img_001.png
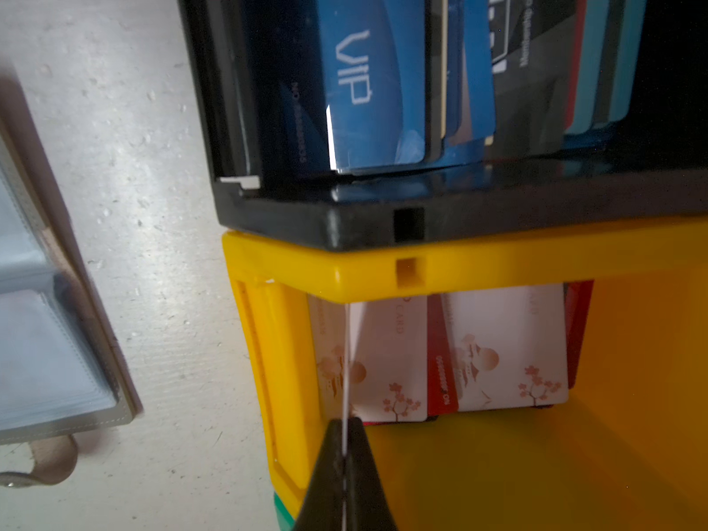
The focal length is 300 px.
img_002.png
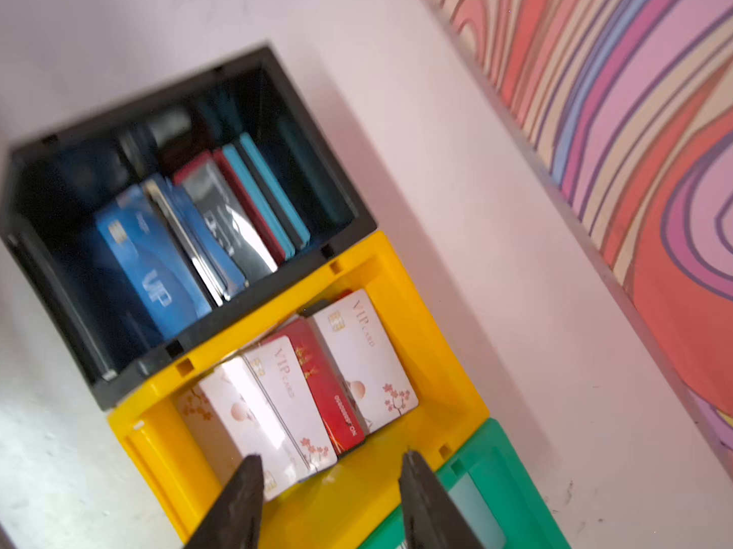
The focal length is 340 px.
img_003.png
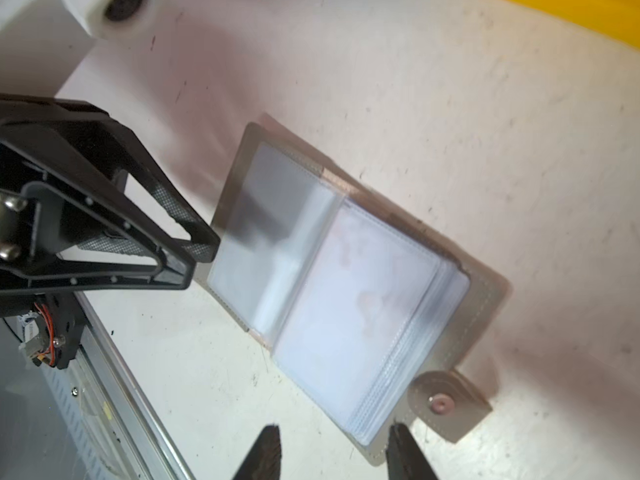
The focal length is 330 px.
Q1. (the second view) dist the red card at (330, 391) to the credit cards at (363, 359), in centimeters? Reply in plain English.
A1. As the crow flies, the red card at (330, 391) to the credit cards at (363, 359) is 3.1 centimeters.

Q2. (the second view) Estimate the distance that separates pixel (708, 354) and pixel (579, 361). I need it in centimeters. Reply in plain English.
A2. The Euclidean distance from pixel (708, 354) to pixel (579, 361) measures 13.6 centimeters.

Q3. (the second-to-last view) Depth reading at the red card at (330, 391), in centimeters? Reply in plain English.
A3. The camera is separated from the red card at (330, 391) by 22.7 centimeters.

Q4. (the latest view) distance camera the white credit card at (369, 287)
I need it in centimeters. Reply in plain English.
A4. The camera depth at the white credit card at (369, 287) is 15.2 centimeters.

